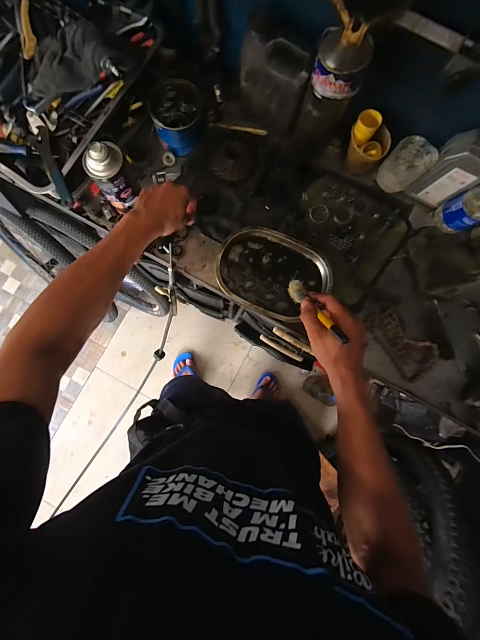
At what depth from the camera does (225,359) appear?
1.455 metres

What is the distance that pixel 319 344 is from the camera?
46.8cm

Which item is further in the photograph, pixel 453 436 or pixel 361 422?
pixel 453 436

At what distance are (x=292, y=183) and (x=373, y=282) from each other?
0.850 ft

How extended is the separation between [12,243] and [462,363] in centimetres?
157.8

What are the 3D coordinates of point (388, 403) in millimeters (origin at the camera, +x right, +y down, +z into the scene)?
(559, 310, 1204)

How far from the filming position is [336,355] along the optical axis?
45.3 centimetres

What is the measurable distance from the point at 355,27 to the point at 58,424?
1612mm

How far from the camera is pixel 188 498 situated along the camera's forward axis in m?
0.256

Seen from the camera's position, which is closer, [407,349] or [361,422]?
[361,422]

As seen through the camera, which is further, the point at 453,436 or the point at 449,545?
the point at 453,436

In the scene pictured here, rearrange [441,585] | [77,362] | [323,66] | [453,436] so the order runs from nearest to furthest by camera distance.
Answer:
[323,66] < [441,585] < [453,436] < [77,362]

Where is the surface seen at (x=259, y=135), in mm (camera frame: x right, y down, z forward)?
(39, -391, 614)

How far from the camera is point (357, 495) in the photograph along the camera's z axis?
0.428m

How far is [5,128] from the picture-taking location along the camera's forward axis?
51.9cm

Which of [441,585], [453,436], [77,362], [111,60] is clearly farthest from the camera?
[77,362]

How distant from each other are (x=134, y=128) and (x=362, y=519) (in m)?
0.769

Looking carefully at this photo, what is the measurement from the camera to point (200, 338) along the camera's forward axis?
1468mm

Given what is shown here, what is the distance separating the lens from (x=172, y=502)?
0.808ft

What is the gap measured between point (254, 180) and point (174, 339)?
0.974 m

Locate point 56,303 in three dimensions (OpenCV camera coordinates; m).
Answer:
(-0.220, -0.021, 0.349)

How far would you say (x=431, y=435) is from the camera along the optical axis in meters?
1.086

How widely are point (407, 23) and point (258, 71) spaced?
22.8 centimetres
